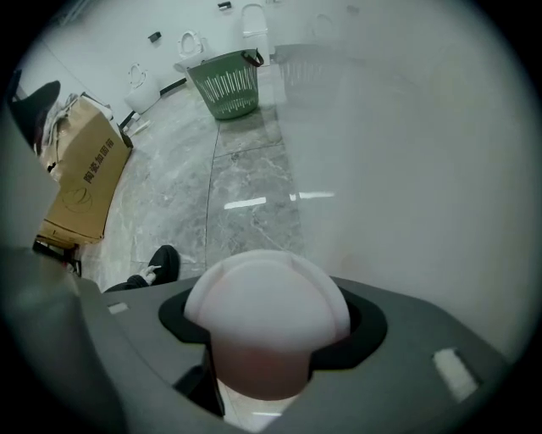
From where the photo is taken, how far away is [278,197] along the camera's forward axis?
0.379 meters

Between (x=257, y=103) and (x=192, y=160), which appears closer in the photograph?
(x=192, y=160)

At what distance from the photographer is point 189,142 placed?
21.05 inches

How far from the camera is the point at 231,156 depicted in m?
0.459

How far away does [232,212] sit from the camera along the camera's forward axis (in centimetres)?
37.5

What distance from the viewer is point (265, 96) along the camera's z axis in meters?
0.636

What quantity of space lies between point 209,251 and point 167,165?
497mm

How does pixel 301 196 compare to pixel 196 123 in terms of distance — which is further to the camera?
pixel 196 123

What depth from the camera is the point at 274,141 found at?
466 millimetres

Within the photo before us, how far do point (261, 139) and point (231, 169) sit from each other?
0.588ft

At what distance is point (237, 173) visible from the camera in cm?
42.6

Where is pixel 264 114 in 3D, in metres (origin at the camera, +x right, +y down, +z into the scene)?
(-0.038, -0.490, 0.547)

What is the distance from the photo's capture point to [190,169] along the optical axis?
1.515ft

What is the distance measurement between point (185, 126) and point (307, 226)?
2.949ft

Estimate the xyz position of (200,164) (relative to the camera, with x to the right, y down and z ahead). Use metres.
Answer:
(-0.295, -0.200, 0.465)

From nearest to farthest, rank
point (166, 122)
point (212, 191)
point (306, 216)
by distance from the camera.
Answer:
point (306, 216) < point (212, 191) < point (166, 122)

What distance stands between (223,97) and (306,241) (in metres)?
0.678
